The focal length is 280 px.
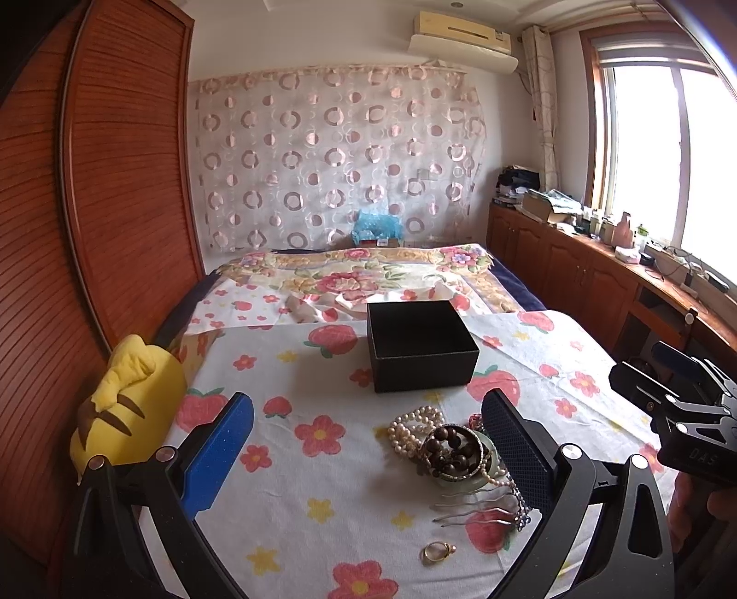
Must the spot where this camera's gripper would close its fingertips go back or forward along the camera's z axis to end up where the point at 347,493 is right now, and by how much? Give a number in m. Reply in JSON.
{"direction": "forward", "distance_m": 0.095}

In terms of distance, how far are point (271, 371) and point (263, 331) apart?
0.340 ft

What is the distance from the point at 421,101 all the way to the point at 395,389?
7.093 feet

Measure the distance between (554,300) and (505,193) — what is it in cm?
99.7

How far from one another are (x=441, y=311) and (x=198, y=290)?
3.447ft

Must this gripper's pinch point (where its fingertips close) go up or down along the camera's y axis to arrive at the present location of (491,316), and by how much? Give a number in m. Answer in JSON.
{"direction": "up", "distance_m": 0.029}

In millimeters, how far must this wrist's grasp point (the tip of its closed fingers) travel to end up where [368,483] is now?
164

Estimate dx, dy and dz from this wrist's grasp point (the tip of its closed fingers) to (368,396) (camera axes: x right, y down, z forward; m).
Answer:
(0.001, 0.066, 0.205)

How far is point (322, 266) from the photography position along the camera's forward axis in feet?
4.59

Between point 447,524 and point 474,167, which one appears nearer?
point 447,524

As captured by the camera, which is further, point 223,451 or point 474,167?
point 474,167

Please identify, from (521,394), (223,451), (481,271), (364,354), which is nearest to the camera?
(223,451)

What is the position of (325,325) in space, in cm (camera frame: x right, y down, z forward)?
(-7.0, 2.0, 46.8)

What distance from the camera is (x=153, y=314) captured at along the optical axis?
2.664 ft

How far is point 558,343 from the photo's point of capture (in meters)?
0.41

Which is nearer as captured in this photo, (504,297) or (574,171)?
(504,297)

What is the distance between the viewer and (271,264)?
4.461 ft

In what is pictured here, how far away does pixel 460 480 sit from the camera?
231mm

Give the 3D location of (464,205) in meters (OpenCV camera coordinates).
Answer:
(0.779, -0.879, 2.090)

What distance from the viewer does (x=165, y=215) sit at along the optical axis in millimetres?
869

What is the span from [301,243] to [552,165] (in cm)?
209.6

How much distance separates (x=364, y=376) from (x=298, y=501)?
0.611 ft

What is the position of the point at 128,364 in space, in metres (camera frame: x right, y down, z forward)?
(-0.470, 0.100, 0.402)

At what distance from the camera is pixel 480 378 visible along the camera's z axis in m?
0.35

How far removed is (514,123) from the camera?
175.9 centimetres

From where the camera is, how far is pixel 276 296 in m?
1.12

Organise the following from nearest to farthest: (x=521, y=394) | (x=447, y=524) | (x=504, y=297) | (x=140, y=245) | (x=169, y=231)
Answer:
(x=447, y=524)
(x=521, y=394)
(x=140, y=245)
(x=169, y=231)
(x=504, y=297)
